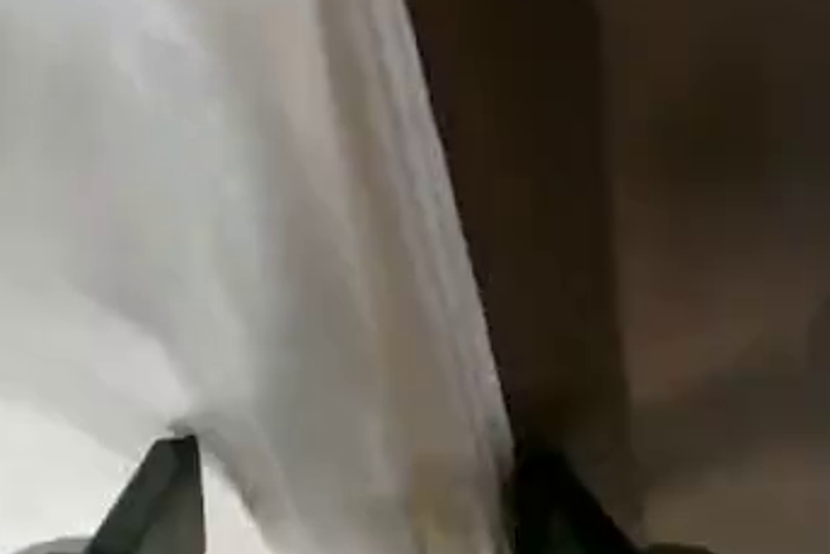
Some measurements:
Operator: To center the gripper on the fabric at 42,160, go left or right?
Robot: Left.
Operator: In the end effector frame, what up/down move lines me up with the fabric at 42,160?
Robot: Up 5.7 cm.
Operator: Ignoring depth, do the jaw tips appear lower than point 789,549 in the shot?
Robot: No.
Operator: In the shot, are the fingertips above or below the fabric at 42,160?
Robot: Below.
